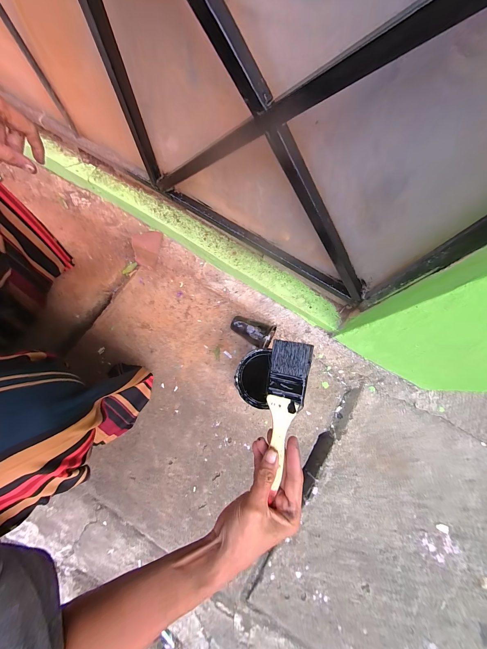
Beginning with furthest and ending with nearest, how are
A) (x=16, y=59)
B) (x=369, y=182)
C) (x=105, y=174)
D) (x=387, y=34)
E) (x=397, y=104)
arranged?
1. (x=105, y=174)
2. (x=16, y=59)
3. (x=369, y=182)
4. (x=397, y=104)
5. (x=387, y=34)

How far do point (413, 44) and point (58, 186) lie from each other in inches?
30.12

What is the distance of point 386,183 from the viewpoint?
0.913 feet

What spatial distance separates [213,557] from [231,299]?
1.442ft

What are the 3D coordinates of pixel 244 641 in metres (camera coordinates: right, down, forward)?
(0.003, 0.597, 0.453)

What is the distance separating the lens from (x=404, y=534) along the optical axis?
18.34 inches

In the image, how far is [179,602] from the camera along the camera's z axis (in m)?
0.237

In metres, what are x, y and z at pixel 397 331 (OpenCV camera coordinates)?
(0.244, 0.011, 0.381)

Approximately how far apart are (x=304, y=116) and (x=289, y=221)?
149 mm

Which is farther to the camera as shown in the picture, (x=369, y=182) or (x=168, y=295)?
(x=168, y=295)

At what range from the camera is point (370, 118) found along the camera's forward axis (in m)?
0.237

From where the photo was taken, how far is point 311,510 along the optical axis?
47.4cm

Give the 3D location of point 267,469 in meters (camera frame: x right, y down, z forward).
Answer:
(0.025, 0.156, 0.258)

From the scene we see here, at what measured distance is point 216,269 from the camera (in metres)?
0.586

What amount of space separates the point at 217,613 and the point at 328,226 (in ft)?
2.387

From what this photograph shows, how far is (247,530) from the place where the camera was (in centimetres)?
23.8

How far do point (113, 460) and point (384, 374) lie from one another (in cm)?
59.7

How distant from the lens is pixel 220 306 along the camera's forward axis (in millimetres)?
574

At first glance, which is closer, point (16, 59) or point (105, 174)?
point (16, 59)

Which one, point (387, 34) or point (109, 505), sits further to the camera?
point (109, 505)

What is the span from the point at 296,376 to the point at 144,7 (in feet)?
1.387

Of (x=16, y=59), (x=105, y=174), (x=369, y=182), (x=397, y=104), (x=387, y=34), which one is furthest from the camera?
(x=105, y=174)

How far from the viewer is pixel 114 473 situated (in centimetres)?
48.1
